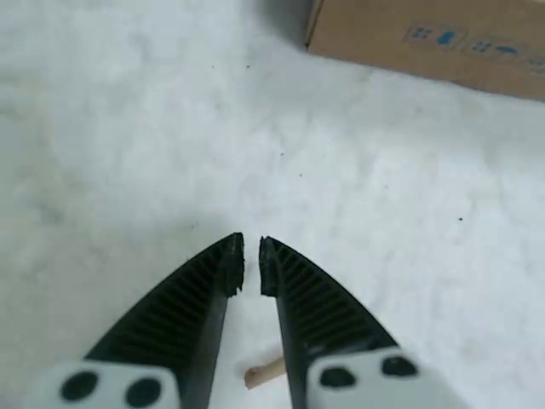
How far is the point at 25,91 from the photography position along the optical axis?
0.147 metres

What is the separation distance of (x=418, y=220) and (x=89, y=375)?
0.380 feet

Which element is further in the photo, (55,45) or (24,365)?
(55,45)

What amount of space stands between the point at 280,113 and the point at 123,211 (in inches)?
2.74

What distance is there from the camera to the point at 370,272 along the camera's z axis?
0.458ft

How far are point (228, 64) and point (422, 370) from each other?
12.6 cm

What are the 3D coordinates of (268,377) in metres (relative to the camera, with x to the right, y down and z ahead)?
(-0.004, 0.059, 0.133)

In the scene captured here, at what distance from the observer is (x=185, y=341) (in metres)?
0.090

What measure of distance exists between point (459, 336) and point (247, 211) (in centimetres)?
8.8

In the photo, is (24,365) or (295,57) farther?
(295,57)

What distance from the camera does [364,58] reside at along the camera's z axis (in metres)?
0.155

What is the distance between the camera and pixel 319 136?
14.9 cm

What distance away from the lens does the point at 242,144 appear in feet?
0.483

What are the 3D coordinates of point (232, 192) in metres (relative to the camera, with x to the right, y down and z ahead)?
(-0.018, -0.005, 0.144)

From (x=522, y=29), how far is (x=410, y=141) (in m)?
0.050

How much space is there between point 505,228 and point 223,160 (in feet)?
0.359

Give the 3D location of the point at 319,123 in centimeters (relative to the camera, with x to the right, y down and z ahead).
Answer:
(1.5, -3.2, 15.0)

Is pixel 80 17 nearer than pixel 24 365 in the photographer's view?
No

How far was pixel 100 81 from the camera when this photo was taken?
149mm

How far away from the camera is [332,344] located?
89mm

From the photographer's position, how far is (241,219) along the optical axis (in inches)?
5.59
